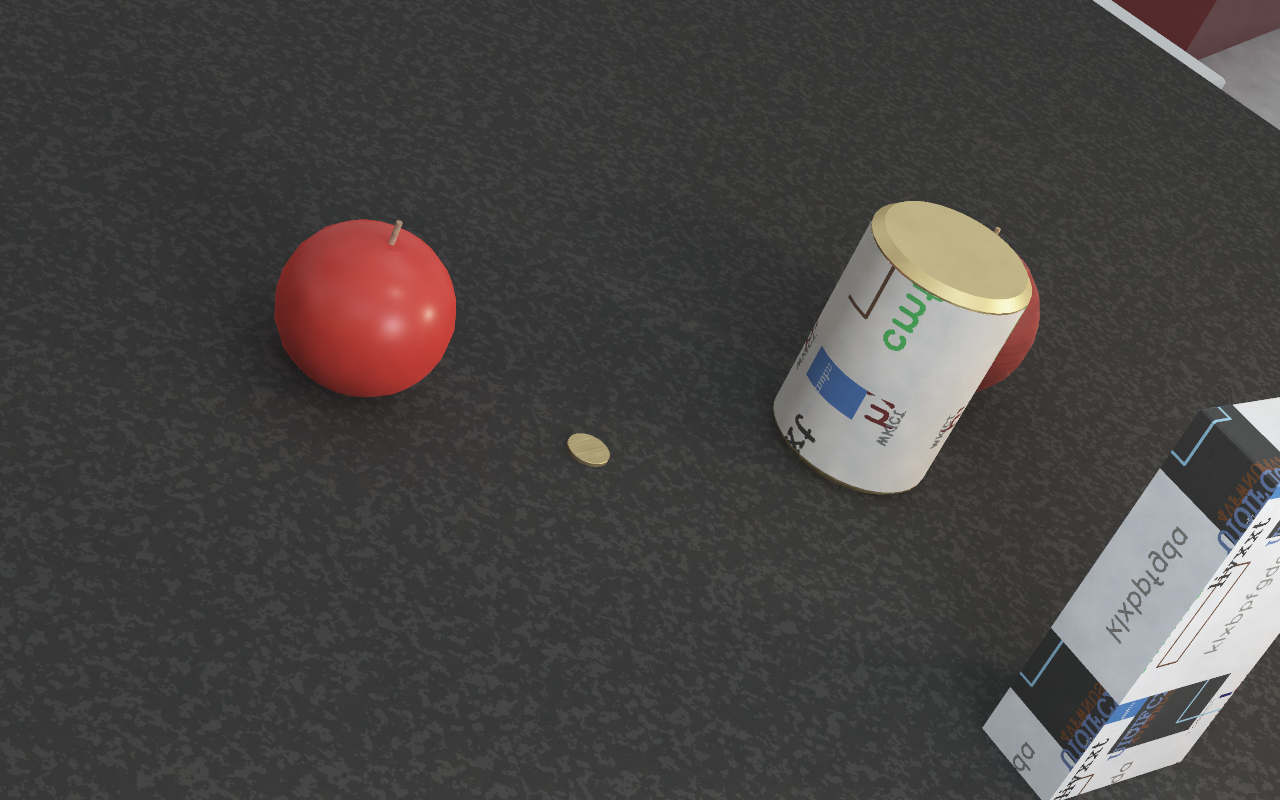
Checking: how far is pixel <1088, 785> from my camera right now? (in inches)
34.0
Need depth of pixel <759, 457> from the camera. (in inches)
37.8
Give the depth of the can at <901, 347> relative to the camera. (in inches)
36.2
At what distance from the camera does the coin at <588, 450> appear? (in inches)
35.9
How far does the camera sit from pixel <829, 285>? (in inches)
43.1
